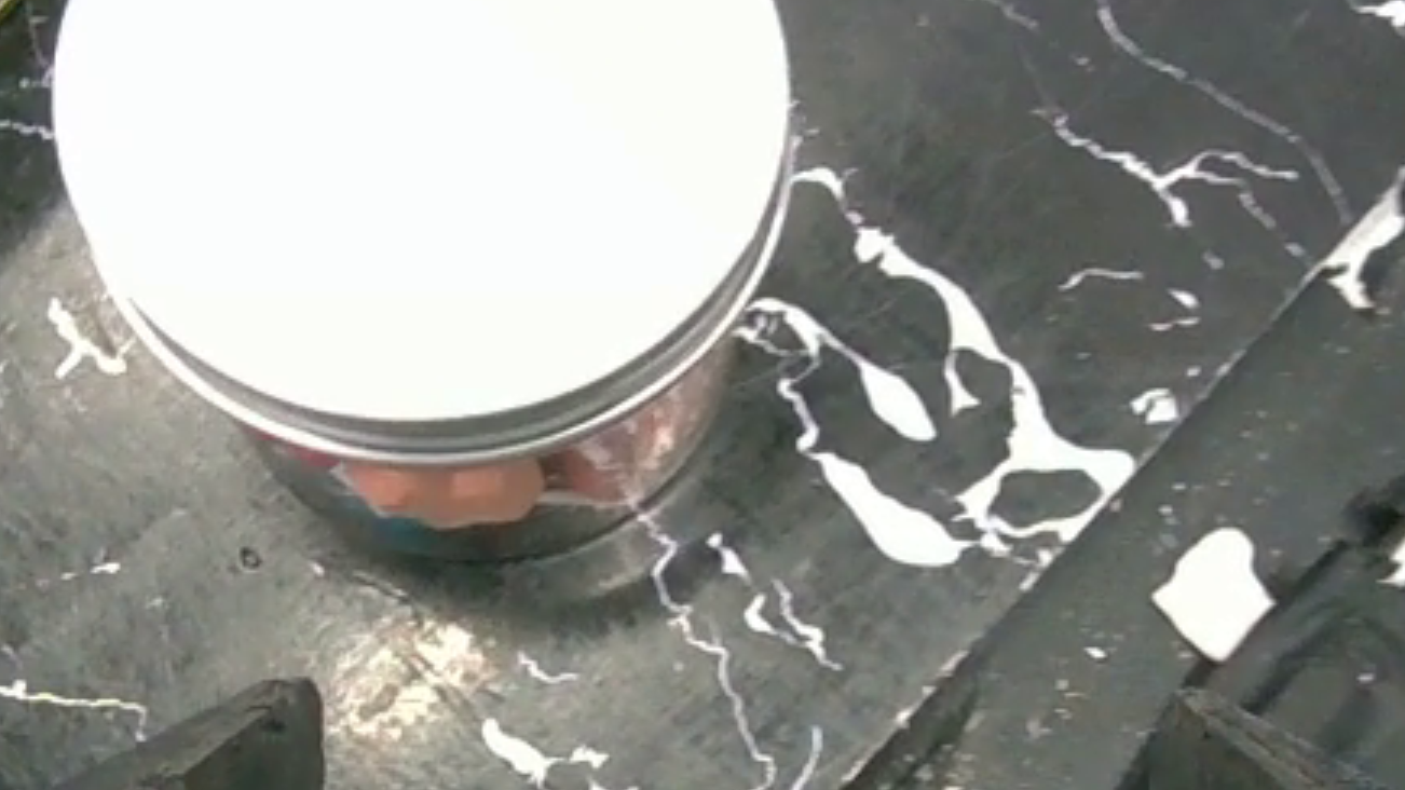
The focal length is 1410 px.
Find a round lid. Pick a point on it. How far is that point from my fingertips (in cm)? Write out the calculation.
Where the fingertips would meet: pixel (732, 725), depth ≈ 14.9 cm
Round lid: pixel (422, 59), depth ≈ 15.7 cm
Ahead = object depth − fingertip depth = 15.7 − 14.9 = 0.8 cm
Right of the fingertips ≈ -3.5 cm
Down from the fingertips ≈ -7.4 cm
Straight-line distance = √(ahead² + right² + down²) = √(0.8² + (-3.5)² + (-7.4)²) = 8.2 cm
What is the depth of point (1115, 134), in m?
0.238
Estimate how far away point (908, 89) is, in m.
0.236
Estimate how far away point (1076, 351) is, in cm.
22.8
